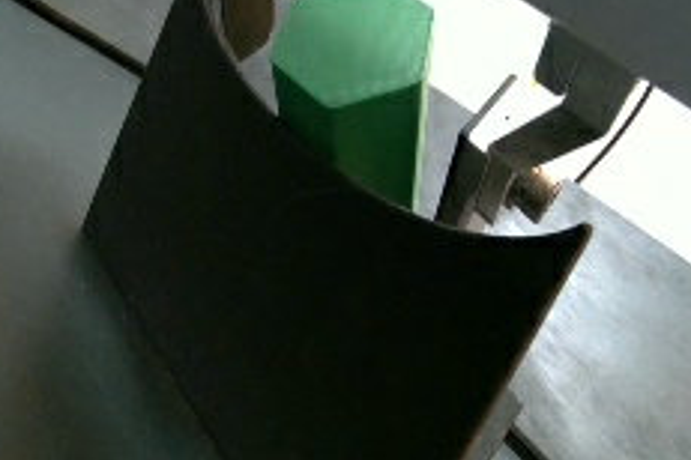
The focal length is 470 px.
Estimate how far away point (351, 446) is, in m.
0.095
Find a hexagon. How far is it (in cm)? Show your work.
Location: (351, 58)
Opposite edges: (277, 83), (426, 93)
Apparent size = √((426 - 277)² + (93 - 83)²) = 149 px
True size ≈ 3.5 cm
Depth = focal length · true size / apparent size = 470 · 3.5 / 149 = 11.0 cm
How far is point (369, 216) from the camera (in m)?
0.098
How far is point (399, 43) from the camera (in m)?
0.108
